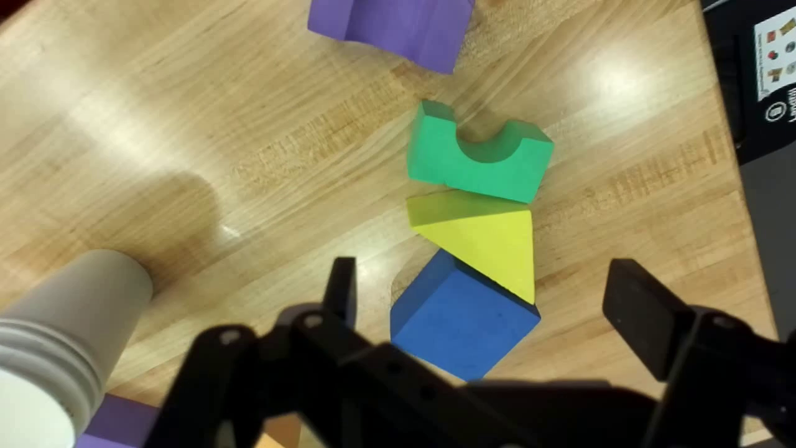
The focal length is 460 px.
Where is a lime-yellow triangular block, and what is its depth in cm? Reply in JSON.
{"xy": [500, 242], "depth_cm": 27.6}
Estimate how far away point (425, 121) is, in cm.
24.1
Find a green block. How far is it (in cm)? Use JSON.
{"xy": [478, 173], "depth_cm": 25.5}
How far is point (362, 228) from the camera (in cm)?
31.3
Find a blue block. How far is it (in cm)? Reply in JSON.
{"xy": [467, 330], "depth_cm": 31.0}
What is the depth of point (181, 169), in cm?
29.1
